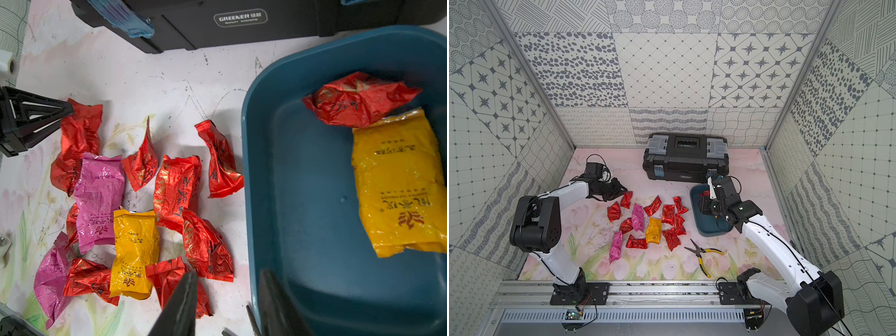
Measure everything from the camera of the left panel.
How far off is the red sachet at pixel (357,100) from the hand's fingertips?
17.8 cm.
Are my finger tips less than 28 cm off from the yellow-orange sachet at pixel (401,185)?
Yep.
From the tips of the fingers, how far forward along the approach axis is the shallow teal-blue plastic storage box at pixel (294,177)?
14.7 cm.
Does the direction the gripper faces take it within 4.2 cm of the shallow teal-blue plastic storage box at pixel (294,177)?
Nope.
